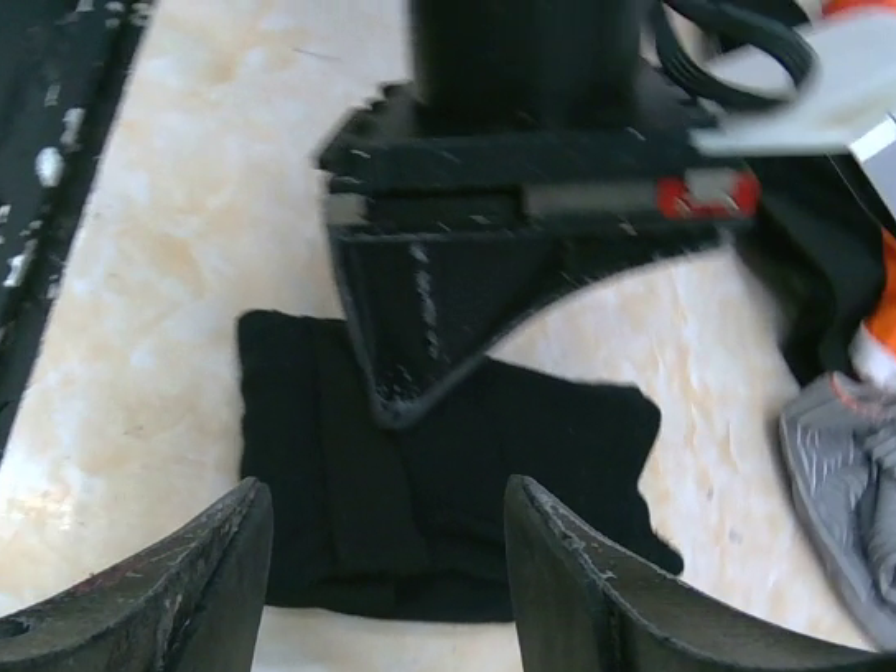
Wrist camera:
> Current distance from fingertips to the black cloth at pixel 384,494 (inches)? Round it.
The fingertips are 3 in from the black cloth at pixel 384,494.
